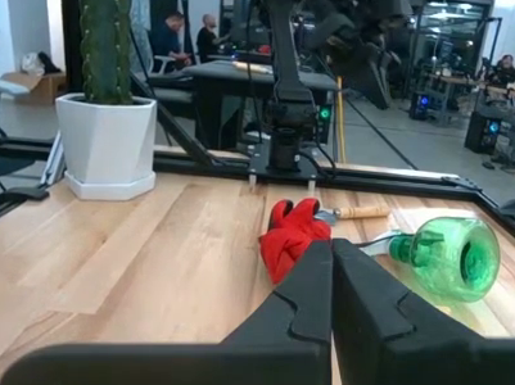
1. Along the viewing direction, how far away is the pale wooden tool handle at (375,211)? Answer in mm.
665 millimeters
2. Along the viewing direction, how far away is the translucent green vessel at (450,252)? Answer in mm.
421 millimeters
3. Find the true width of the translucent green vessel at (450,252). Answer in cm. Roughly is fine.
9 centimeters
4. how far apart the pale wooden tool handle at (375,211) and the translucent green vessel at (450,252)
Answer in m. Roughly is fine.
0.25 meters
